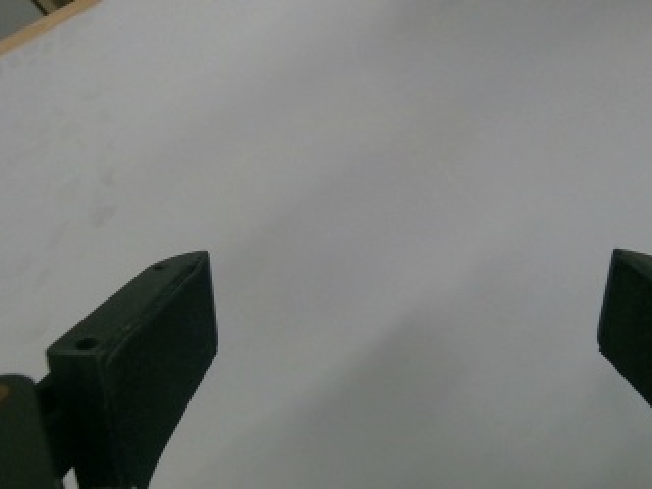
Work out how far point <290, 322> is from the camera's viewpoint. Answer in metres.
roughly 0.158 m
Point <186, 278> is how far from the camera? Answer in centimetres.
roughly 8.7 cm
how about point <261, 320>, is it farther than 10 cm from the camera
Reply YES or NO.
YES
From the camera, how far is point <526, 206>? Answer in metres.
roughly 0.156 m
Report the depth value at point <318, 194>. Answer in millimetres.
roughly 182 mm
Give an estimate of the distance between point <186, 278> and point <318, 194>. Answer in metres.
roughly 0.102 m
